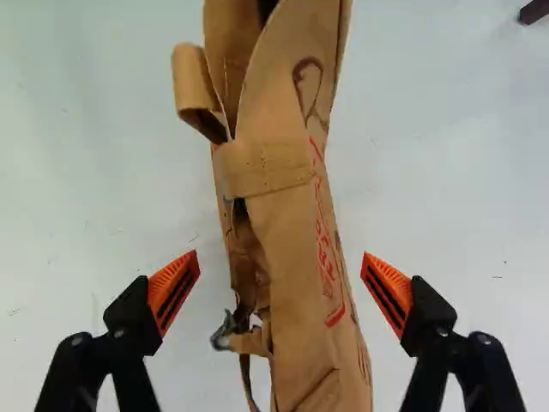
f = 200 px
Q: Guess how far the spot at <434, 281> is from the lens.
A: 16.5 inches
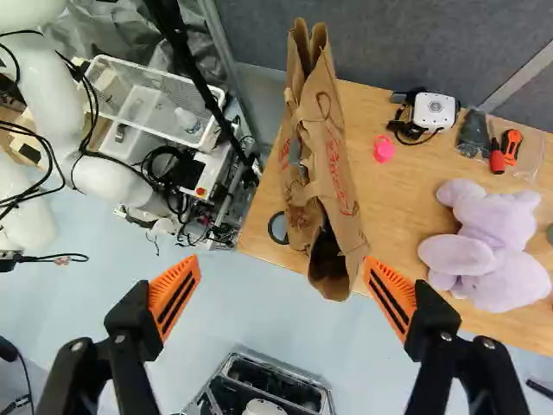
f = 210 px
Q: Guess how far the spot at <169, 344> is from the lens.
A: 46.9 inches
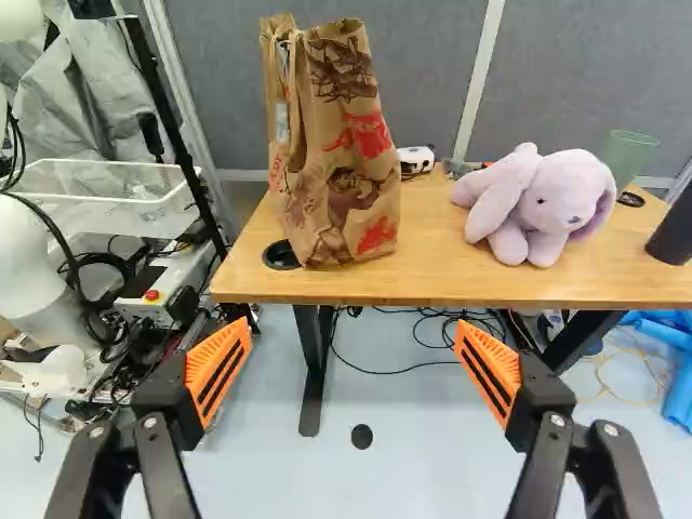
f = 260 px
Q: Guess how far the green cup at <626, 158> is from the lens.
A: 20.4 inches
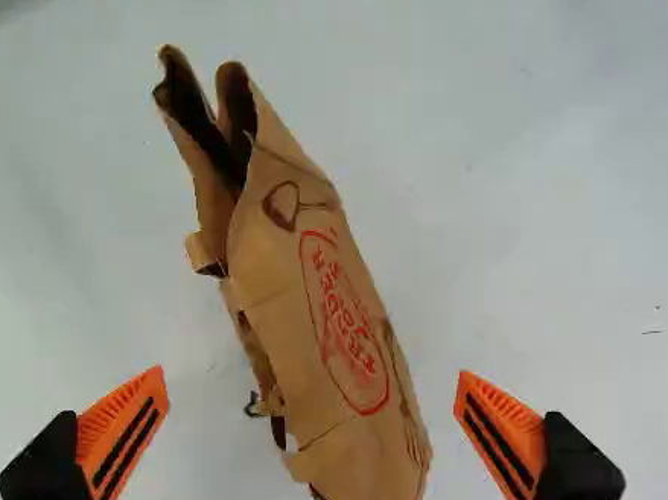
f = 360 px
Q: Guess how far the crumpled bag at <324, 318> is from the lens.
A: 10.3 inches
